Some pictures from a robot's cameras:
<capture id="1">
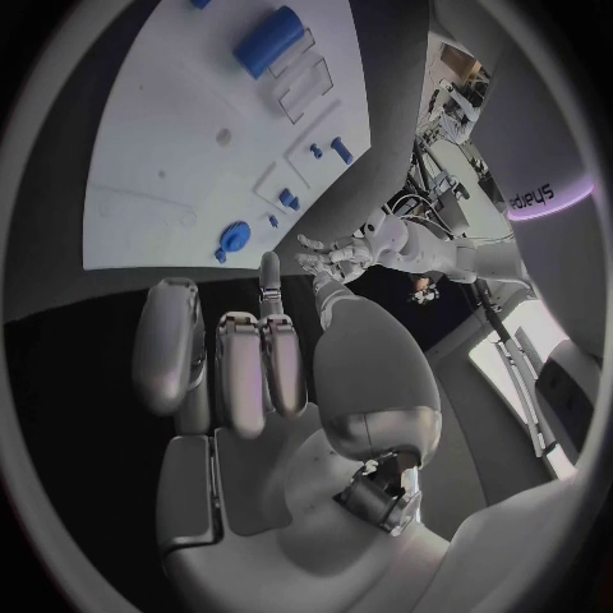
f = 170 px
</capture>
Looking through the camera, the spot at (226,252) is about 0.324 m away.
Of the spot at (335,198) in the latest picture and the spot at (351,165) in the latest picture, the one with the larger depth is the spot at (335,198) in the latest picture.
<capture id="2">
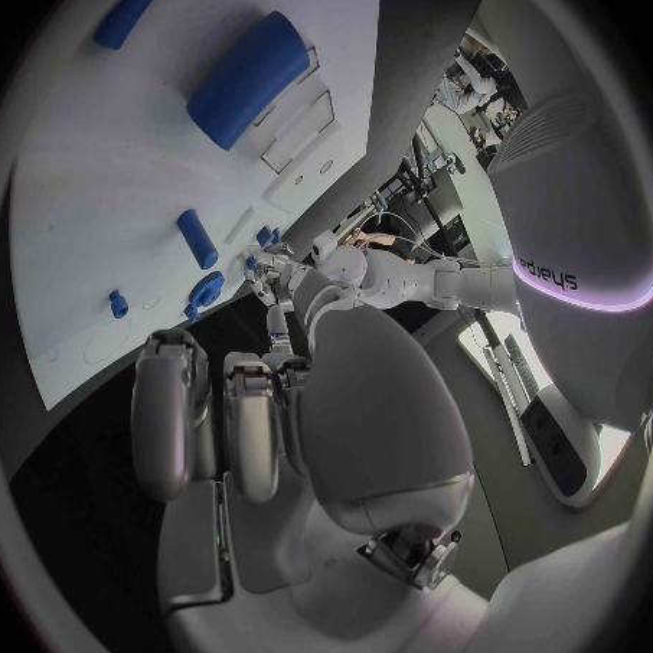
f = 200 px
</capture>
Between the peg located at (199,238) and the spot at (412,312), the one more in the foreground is the peg located at (199,238).
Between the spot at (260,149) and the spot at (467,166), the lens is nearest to the spot at (260,149).
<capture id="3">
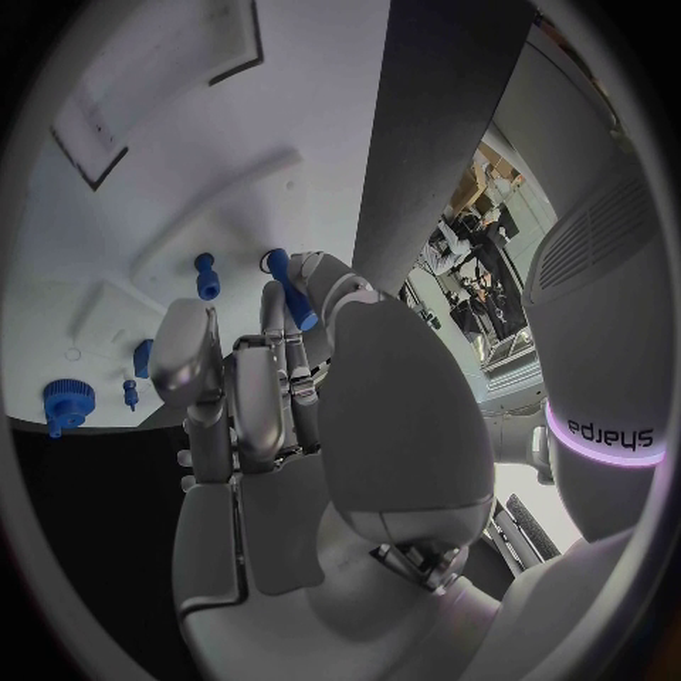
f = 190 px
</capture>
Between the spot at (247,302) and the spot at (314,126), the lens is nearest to the spot at (314,126).
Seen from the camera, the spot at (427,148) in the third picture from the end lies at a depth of 0.975 m.
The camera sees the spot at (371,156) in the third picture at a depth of 0.113 m.
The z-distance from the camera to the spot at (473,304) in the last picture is 2.296 m.
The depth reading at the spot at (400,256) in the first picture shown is 0.378 m.
